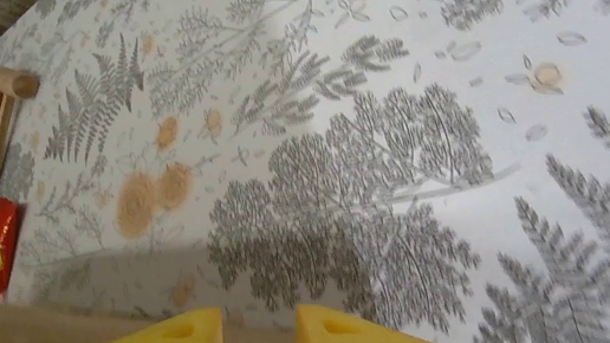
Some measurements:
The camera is 7.3 inches above the work surface.
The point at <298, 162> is 0.0 inches above the work surface.
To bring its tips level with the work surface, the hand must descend 4.4 inches.
